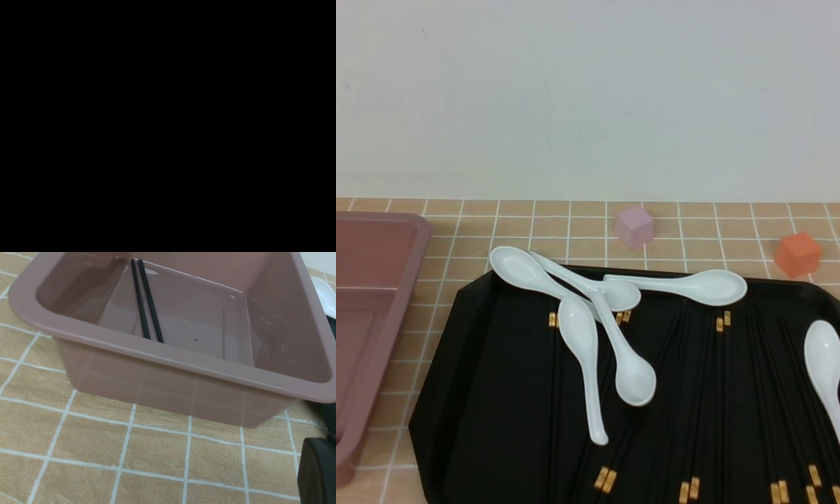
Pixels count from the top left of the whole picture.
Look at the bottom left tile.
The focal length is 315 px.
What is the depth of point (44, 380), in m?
0.249
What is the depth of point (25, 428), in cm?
21.8
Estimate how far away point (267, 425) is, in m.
0.291
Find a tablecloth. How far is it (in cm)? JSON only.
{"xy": [92, 448], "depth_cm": 22.4}
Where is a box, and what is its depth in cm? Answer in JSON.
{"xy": [187, 357], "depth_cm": 18.4}
